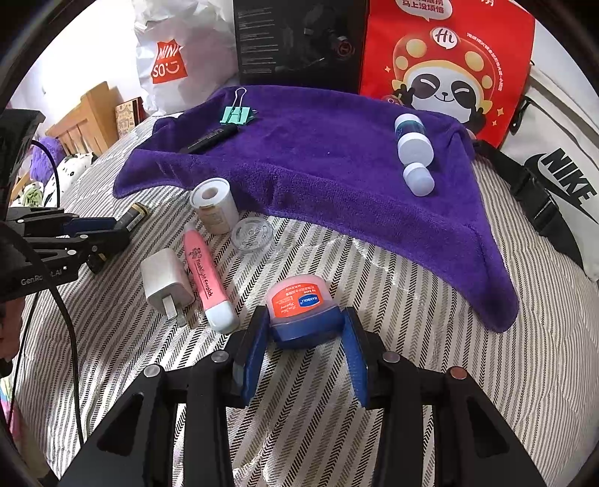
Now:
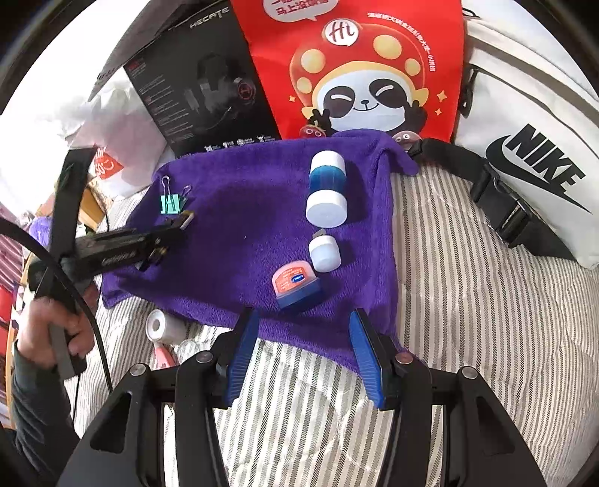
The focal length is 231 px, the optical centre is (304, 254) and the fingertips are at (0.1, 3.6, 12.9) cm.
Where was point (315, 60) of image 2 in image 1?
[418, 48]
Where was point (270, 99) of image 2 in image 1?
[366, 62]
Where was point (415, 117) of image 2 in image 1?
[477, 120]
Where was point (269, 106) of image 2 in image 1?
[362, 68]
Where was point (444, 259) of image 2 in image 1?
[498, 222]
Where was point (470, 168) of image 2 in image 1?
[511, 171]
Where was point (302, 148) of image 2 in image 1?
[385, 107]
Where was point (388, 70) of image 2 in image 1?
[469, 78]
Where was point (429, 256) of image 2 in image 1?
[488, 215]
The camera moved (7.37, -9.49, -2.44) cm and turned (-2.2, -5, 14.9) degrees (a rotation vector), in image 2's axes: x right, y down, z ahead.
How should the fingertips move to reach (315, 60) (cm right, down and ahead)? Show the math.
Same point in image 1: (418, 48)
Lens distortion: too large to triangulate
Depth ~ 17.7 cm
Right of the camera ~ 1.2 cm
Down from the camera ~ -20.2 cm
From the fingertips = (right, down, depth) - fingertips = (1.2, -20.2, 17.7) - (0.1, 3.6, 12.9) = (1.1, -23.8, 4.8) cm
Would closing now pinch that exact spot? no
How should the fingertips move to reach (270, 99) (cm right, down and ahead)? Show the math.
Same point in image 1: (366, 62)
Lens distortion: too large to triangulate
Depth ~ 23.2 cm
Right of the camera ~ -4.2 cm
Down from the camera ~ -19.0 cm
From the fingertips = (right, down, depth) - fingertips = (-4.2, -19.0, 23.2) - (0.1, 3.6, 12.9) = (-4.3, -22.6, 10.3) cm
Would closing now pinch that exact spot? no
